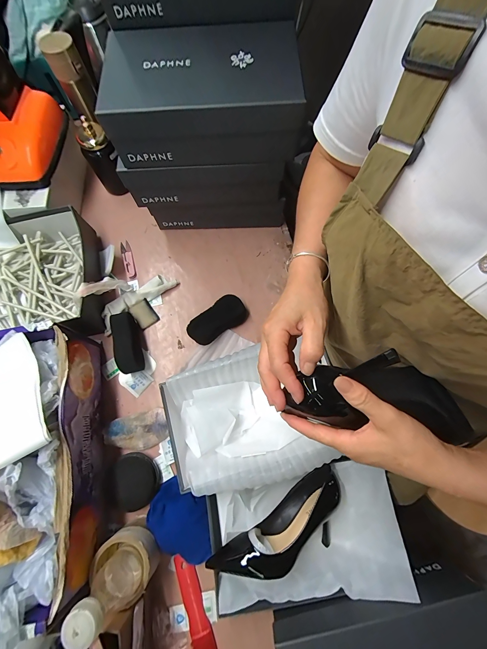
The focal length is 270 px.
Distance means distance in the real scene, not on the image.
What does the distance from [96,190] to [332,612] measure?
0.96m

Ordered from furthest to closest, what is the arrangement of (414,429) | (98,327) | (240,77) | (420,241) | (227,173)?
1. (98,327)
2. (227,173)
3. (240,77)
4. (414,429)
5. (420,241)

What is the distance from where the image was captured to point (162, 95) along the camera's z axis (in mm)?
383

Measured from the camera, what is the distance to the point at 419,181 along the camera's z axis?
7.94 inches

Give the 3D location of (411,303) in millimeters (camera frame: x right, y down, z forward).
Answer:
(146, -18, 234)

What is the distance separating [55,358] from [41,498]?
200 millimetres

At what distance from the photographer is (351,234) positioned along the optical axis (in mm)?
245

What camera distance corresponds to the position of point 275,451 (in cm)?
44.1

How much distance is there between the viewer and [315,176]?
0.36 meters

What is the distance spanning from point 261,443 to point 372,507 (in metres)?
0.21

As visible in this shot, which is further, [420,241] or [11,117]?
[11,117]

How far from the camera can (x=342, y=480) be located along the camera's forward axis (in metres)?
0.48

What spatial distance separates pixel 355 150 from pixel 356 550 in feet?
1.94

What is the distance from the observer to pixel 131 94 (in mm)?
382

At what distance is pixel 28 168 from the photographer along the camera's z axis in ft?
1.77

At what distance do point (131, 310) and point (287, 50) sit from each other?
1.715 ft

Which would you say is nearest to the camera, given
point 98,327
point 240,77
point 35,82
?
point 240,77

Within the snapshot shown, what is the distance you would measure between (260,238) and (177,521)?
59.4 centimetres

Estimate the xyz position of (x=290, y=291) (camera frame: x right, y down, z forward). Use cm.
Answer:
(5.2, -3.6, 29.3)

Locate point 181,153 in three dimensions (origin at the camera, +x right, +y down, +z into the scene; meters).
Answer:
(-0.101, -0.280, 0.440)

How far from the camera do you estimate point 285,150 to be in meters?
0.44

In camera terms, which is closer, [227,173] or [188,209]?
[227,173]

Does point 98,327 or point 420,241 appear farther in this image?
point 98,327
